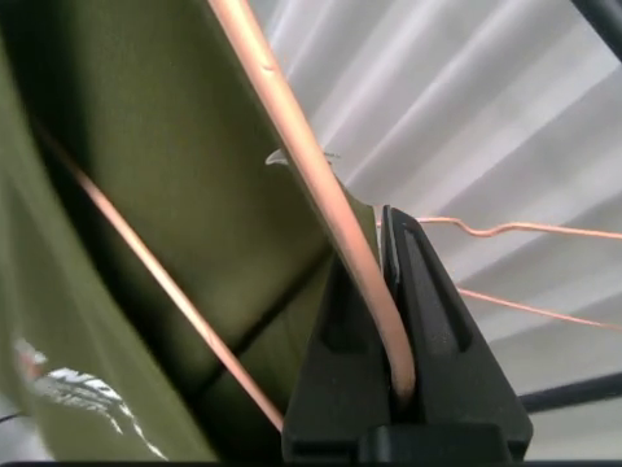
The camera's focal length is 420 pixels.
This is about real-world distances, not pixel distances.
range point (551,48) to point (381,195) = 59 centimetres
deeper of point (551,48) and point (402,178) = point (402,178)
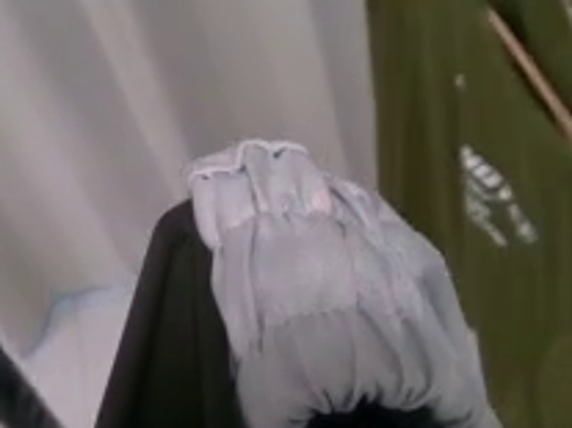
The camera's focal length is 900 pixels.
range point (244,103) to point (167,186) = 19 centimetres
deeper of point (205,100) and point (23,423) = point (205,100)
